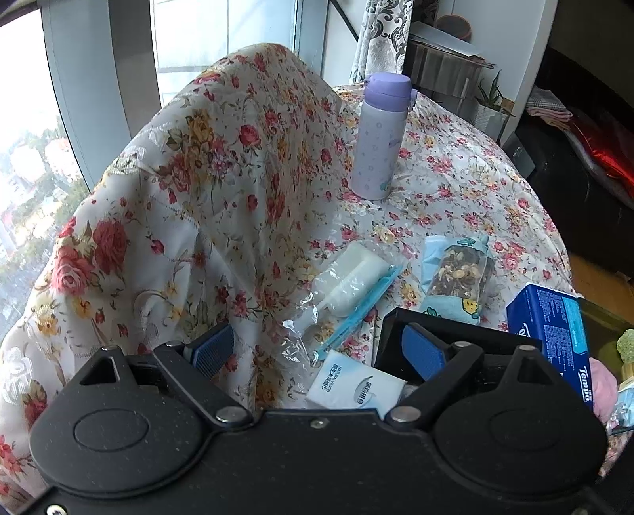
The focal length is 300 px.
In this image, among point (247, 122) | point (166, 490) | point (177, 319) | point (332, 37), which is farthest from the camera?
point (332, 37)

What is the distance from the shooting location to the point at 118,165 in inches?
5.70

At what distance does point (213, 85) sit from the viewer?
0.679 ft

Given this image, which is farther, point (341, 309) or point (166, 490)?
point (341, 309)

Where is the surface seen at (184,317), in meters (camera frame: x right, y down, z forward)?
(-0.082, 0.036, 0.164)

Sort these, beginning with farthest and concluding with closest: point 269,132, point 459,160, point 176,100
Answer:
point 459,160
point 269,132
point 176,100

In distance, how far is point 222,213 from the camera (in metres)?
0.205

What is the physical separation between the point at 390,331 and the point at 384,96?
26.4 centimetres

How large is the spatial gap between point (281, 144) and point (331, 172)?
143mm

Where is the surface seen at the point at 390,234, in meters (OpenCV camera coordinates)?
(0.093, -0.032, 0.384)

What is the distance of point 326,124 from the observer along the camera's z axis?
421mm

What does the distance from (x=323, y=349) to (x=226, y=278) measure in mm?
126

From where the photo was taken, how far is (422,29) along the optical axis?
2.411 feet

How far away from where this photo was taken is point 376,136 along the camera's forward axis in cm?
35.0

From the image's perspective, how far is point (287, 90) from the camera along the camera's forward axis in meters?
0.321

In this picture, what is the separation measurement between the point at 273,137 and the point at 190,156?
0.360ft

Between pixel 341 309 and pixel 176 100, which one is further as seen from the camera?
pixel 341 309

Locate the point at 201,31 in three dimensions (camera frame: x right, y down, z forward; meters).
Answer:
(-0.597, -1.151, 1.076)

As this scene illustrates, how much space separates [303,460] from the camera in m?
0.046

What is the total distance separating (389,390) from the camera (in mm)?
221

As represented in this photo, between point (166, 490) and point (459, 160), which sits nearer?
point (166, 490)

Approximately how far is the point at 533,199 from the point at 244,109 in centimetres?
53.1

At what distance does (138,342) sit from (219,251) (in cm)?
8.5
